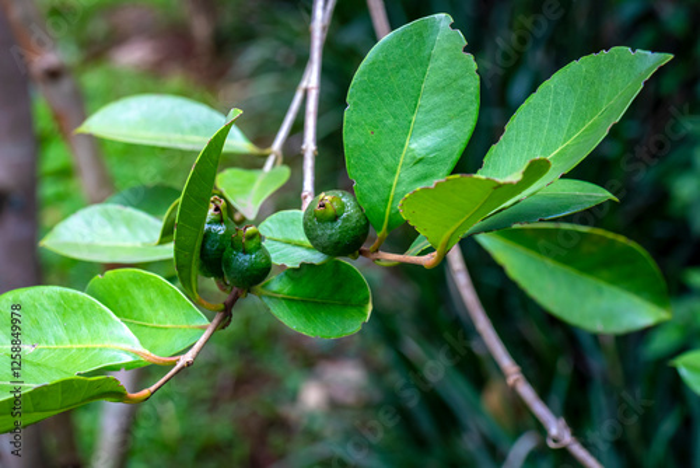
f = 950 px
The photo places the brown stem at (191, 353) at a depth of 25 cm.
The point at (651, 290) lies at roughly 37 cm from the camera.
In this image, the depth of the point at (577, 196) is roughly 27 cm.
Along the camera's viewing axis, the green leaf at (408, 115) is 27 cm out.
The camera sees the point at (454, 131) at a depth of 27 cm.
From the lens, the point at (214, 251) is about 27 cm away.
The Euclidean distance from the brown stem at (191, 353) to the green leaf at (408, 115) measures 9 cm.
